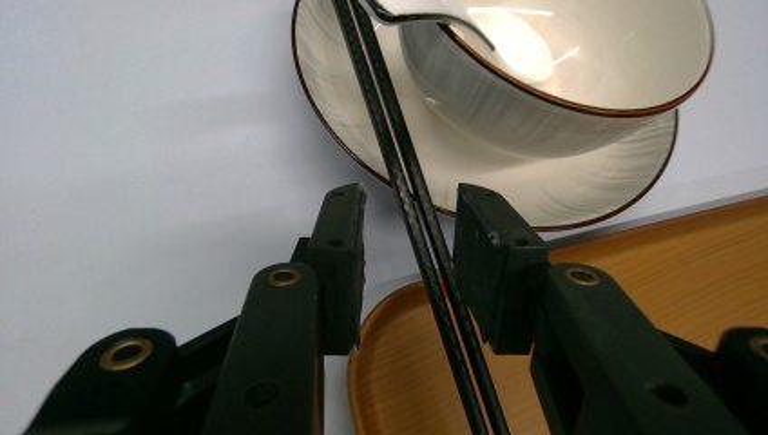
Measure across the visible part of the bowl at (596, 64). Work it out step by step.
Actual span ≈ 9.5 cm
Opposite edges: (415, 79), (701, 79)
Span in the image = 701 - 415 = 286 px
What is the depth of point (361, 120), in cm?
17.7
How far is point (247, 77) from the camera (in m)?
0.186
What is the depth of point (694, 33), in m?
0.141
